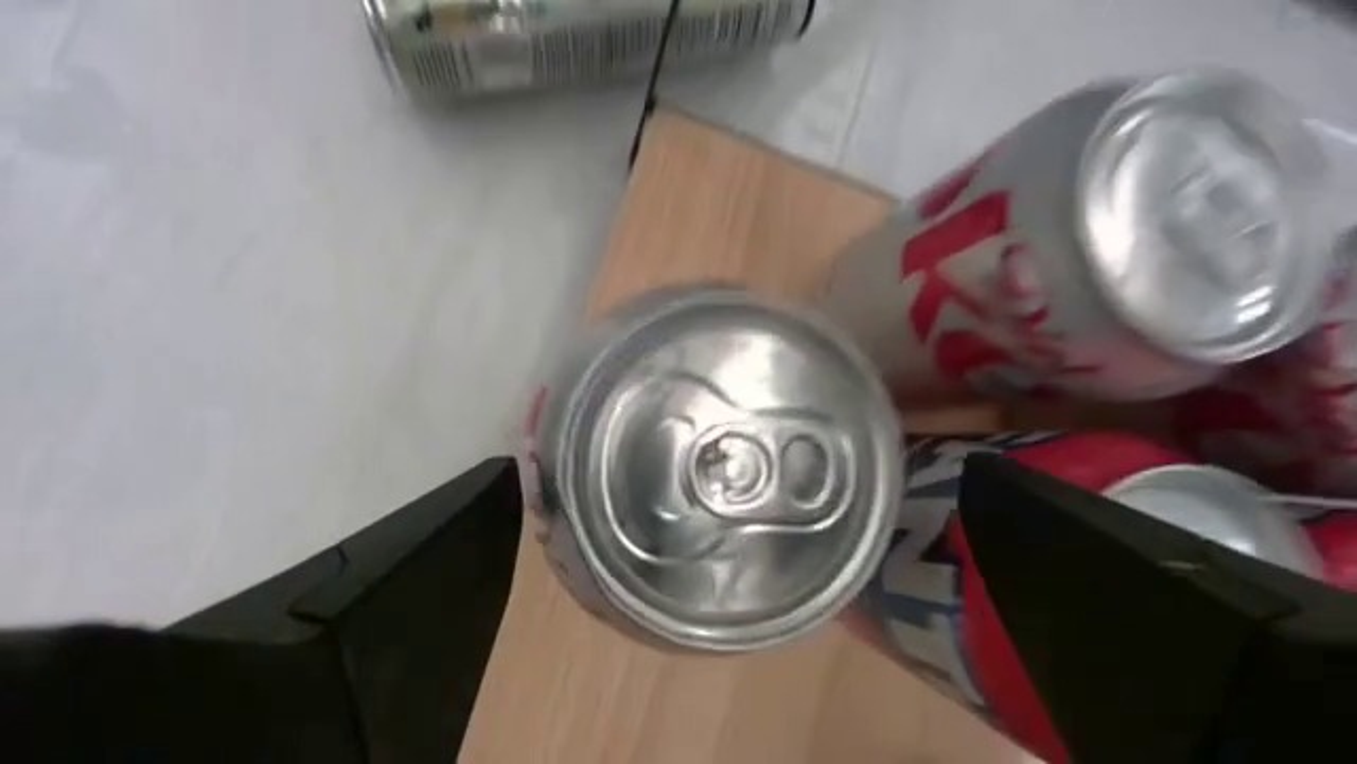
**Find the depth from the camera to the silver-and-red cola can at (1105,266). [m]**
Approximately 0.124 meters

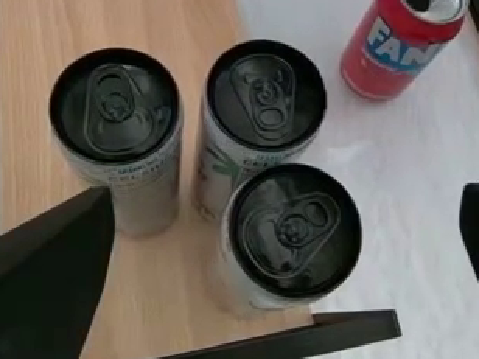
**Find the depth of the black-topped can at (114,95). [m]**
Approximately 0.215 meters

